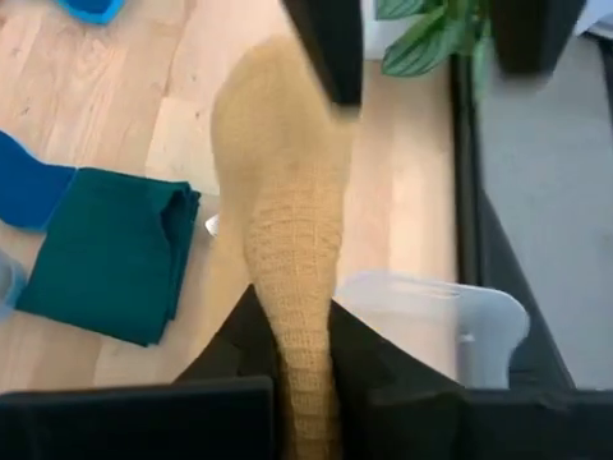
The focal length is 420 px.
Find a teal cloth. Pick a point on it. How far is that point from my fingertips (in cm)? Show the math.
Where the fingertips would meet: pixel (292, 304), depth ≈ 10.9 cm
Teal cloth: pixel (104, 286), depth ≈ 32.9 cm
Forward = object depth - fingertip depth = 32.9 - 10.9 = 22.0 cm
Right of the fingertips ≈ -12.9 cm
Down from the fingertips ≈ 2.3 cm
Straight-line distance = √(forward² + right² + down²) = √(22.0² + (-12.9)² + 2.3²) = 25.6 cm
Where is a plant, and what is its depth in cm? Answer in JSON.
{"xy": [452, 30], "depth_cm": 35.8}
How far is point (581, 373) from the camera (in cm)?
121.5
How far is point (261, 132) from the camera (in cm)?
11.6
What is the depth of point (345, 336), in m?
0.076
